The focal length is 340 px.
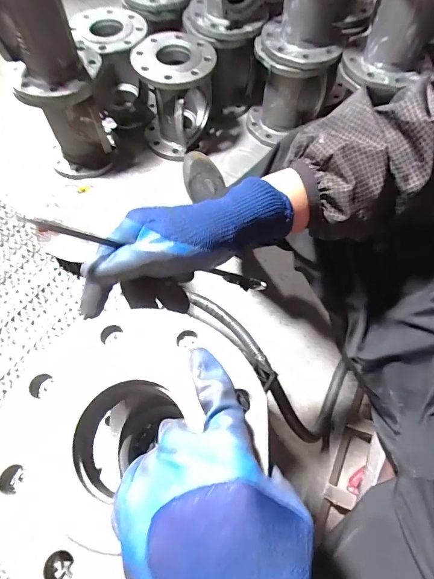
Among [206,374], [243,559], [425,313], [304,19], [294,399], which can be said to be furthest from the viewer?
[304,19]

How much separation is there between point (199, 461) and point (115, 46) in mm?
926

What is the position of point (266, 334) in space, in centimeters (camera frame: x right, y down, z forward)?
(10.7, 9.7, 73.6)

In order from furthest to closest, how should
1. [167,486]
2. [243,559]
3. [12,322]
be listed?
[12,322] → [167,486] → [243,559]

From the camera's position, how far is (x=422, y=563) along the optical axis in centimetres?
27.4

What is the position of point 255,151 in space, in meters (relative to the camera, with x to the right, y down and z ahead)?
(0.116, -0.413, 1.017)

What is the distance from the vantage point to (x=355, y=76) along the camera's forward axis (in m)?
0.79

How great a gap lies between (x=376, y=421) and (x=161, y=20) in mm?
984

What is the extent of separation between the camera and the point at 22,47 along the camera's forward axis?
632 millimetres

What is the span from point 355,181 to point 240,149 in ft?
2.67

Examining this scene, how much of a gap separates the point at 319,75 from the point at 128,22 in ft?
1.61

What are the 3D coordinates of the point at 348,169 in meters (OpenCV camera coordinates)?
(0.099, -0.091, 0.257)

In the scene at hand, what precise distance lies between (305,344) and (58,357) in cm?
47.5

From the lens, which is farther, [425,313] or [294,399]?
[294,399]

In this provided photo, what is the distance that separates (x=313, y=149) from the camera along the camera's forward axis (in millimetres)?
269

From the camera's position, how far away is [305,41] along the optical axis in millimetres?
778

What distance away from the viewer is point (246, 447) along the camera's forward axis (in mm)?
206

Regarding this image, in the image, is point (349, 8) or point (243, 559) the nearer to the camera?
point (243, 559)

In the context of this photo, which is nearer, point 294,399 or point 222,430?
point 222,430

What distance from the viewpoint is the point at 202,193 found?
0.77 m

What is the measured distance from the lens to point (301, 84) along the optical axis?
0.85 m

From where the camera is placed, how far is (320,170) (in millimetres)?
271

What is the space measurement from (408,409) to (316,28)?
2.934ft
